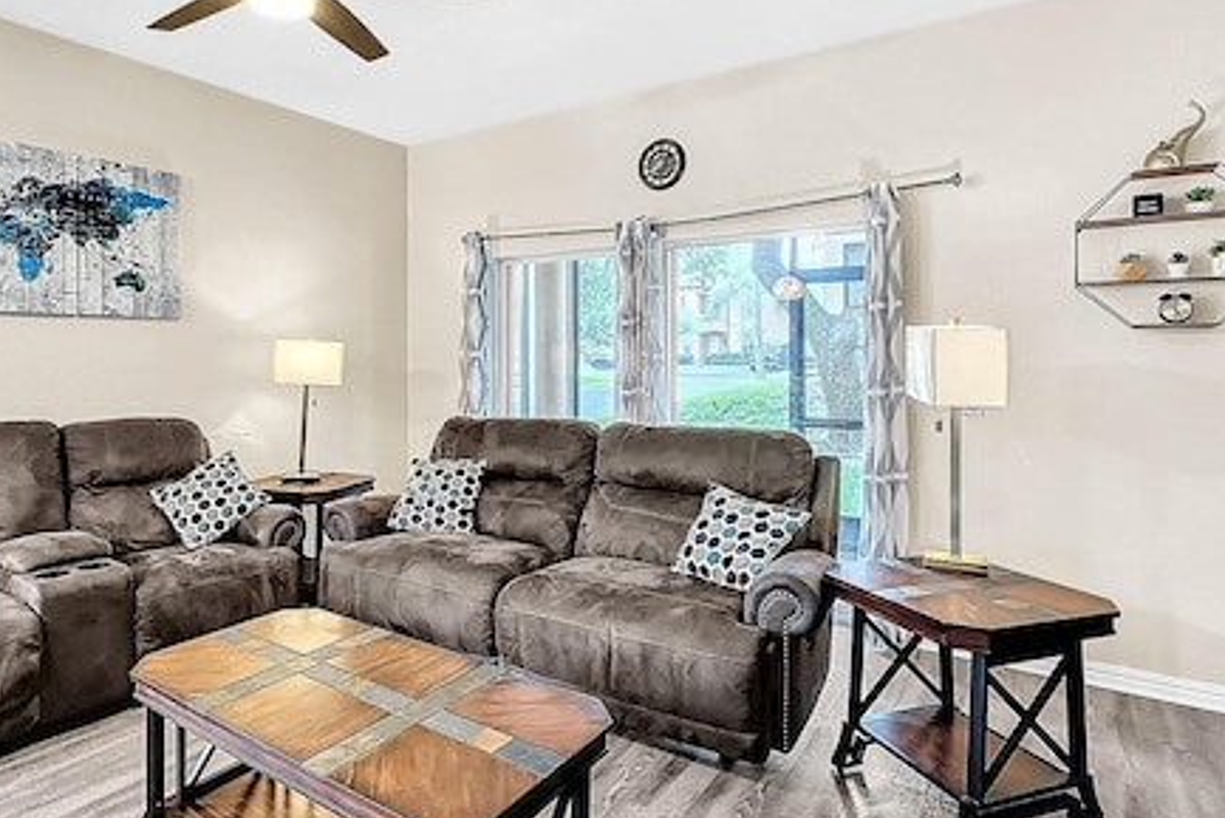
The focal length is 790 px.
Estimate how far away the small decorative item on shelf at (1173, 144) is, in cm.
316.4
